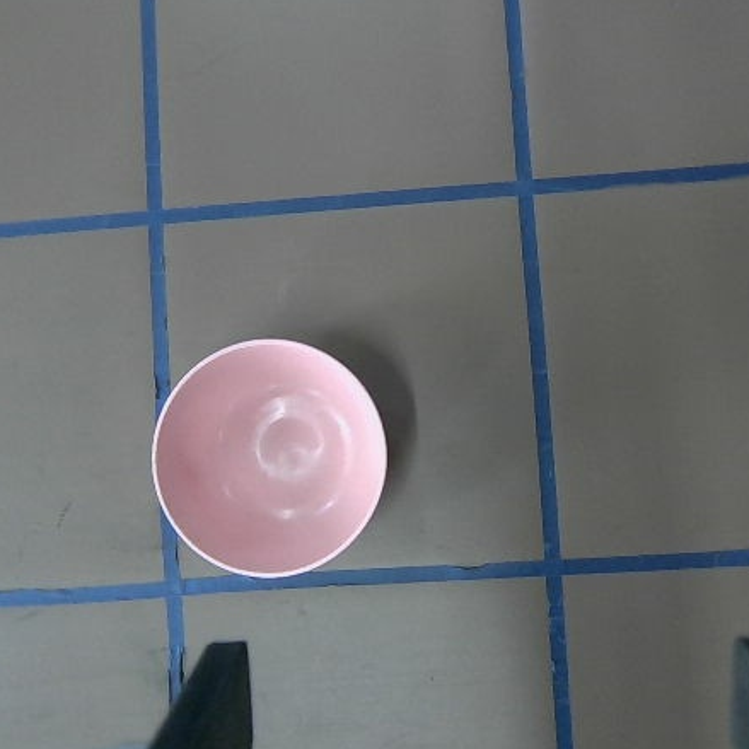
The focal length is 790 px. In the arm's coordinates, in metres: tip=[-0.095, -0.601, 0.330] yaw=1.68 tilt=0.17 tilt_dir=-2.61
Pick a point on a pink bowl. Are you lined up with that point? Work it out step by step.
Pink bowl: pixel (270, 439)
Where the gripper would land: (482, 491)
Offset right in the image ≈ -0.132 m
Offset up in the image ≈ 0.034 m
Image right, in the arm's axes = (cos(yaw), sin(yaw)) = (cos(1.68), sin(1.68)) = (-0.109, 0.994)
Image up, in the arm's axes = (-sin(yaw), cos(yaw)) = (-0.994, -0.109)
Move = offset right × image right + offset up × image up = -0.132 × (-0.109, 0.994) + 0.034 × (-0.994, -0.109) = (-0.019, -0.135) m
Target = tip + move = (-0.095, -0.601) + (-0.019, -0.135) = (-0.114, -0.736) m
Length of the move = √((-0.019)² + (-0.135)²) = 0.136 m
Lined up (within 0.02 m)? 0.136 ≥ 0.02, so no
